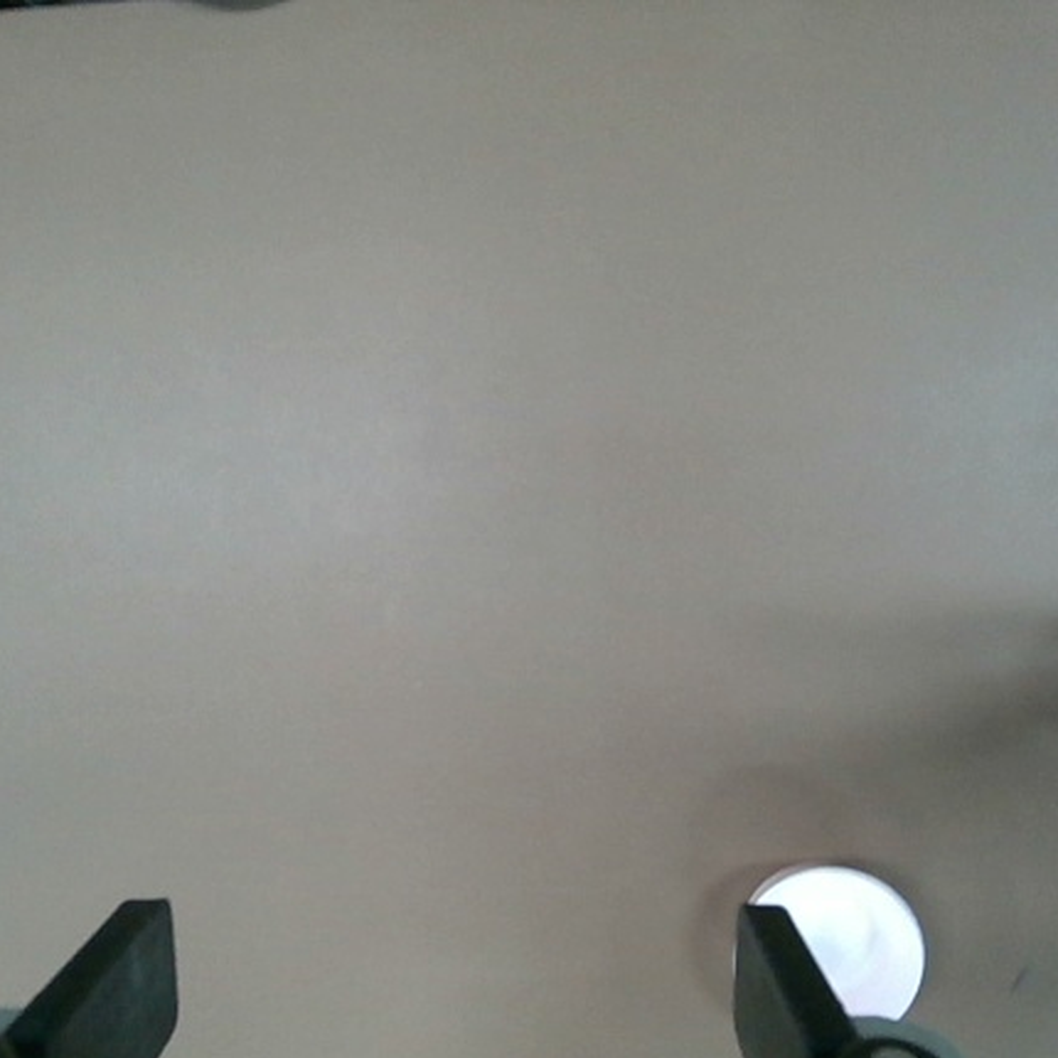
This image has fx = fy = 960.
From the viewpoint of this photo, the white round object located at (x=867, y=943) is 63.1cm away.
